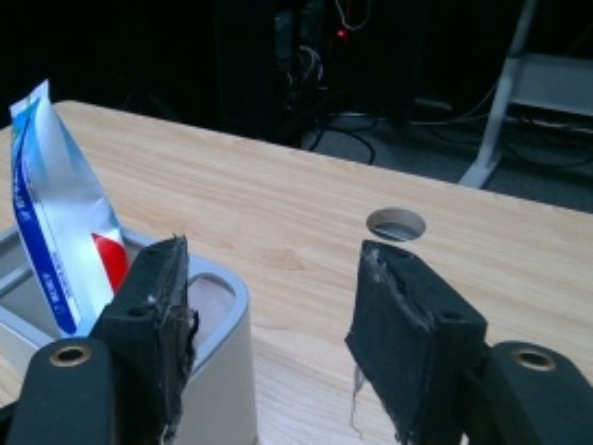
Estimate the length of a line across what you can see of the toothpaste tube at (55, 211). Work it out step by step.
Actual span ≈ 4.4 cm
Endpoints: (18, 228), (104, 191)
Span in pixels = sqrt((104 - 18)^2 + (228 - 191)^2) = 94 px
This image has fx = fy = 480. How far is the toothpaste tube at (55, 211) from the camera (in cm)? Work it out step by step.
Depth = focal length * actual span / span in pixels = 480 * 4.4 / 94 = 22.5 cm
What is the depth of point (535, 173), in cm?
159.0
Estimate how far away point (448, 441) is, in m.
0.08
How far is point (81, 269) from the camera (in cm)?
23.0
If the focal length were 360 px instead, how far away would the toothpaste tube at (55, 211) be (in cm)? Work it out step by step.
Depth = focal length * actual span / span in pixels = 360 * 4.4 / 94 = 16.9 cm
